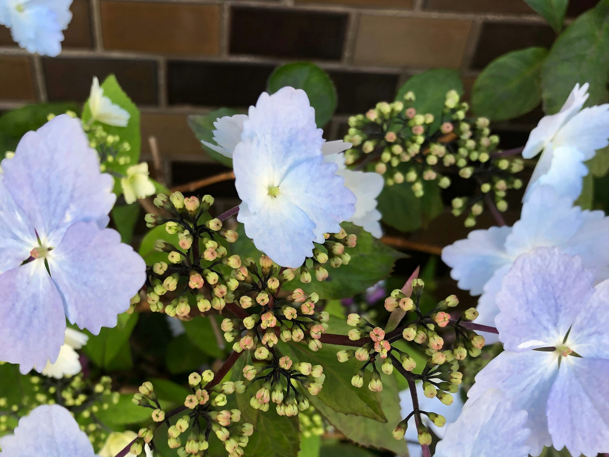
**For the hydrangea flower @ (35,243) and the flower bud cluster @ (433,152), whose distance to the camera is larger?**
flower bud cluster

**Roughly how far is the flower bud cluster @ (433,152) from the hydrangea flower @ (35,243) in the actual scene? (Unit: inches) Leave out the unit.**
5.2

